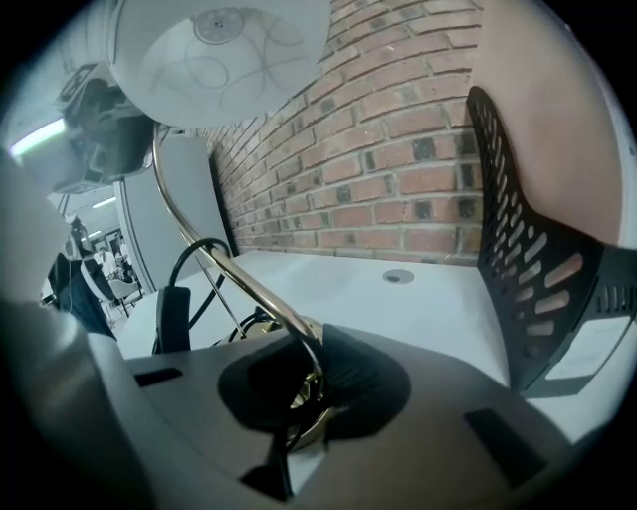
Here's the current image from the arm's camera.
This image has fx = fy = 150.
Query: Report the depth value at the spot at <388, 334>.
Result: Around 154 millimeters
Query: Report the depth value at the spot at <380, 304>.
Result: Around 206 millimeters
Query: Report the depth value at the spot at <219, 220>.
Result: Around 782 millimeters
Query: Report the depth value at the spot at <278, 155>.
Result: Around 439 millimeters
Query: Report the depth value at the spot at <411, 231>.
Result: Around 284 millimeters
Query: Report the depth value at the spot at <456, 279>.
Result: Around 201 millimeters
